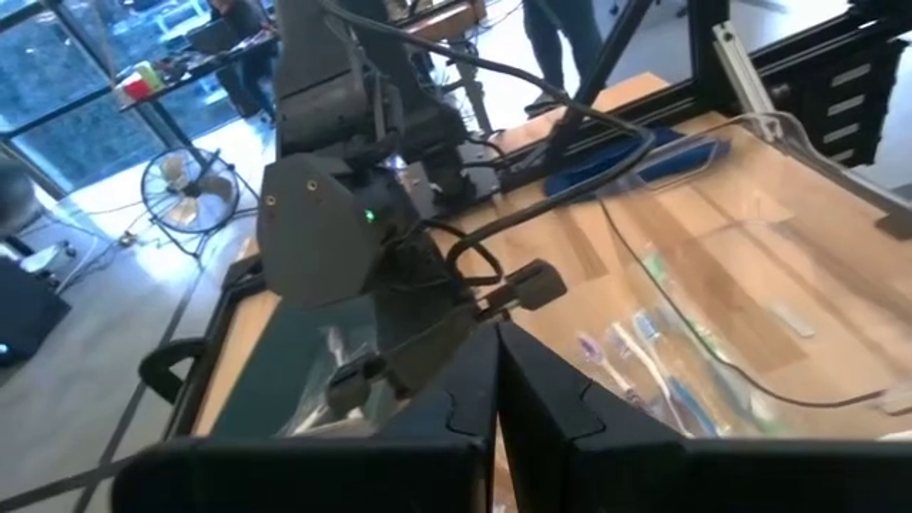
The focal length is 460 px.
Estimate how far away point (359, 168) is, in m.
0.265
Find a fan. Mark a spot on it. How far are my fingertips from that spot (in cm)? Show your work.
Where the fingertips would meet: at (501, 341), depth ≈ 11.0 cm
Fan: at (191, 194), depth ≈ 309.1 cm
Ahead = object depth - fingertip depth = 309.1 - 11.0 = 298.1 cm
Right of the fingertips ≈ -181.2 cm
Down from the fingertips ≈ -46.7 cm
Straight-line distance = sqrt(ahead^2 + right^2 + down^2) = sqrt(298.1^2 + (-181.2)^2 + (-46.7)^2) = 352.0 cm
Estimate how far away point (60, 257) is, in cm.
353.9
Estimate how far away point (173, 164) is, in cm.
317.1
